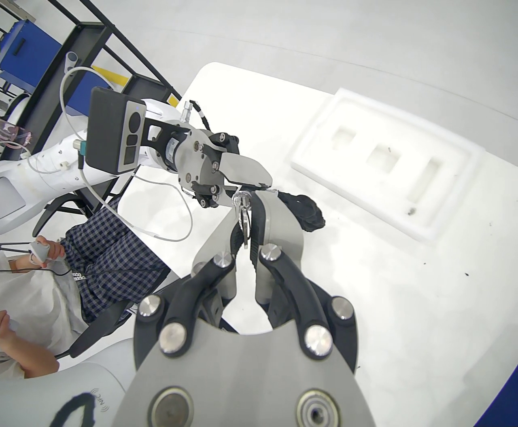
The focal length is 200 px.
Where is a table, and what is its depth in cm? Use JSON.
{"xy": [404, 303], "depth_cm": 35.0}
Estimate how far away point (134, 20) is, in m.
1.974
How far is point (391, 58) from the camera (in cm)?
101.5
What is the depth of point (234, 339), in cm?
6.1
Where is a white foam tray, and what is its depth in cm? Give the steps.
Position in the image: (389, 161)
Edges: (358, 205), (410, 114)
Size in the image = √((410 − 358)² + (205 − 114)²) = 105 px
Actual size ≈ 21.2 cm
Depth = focal length × actual size ÷ size in the image = 200 × 21.2 ÷ 105 = 40.4 cm
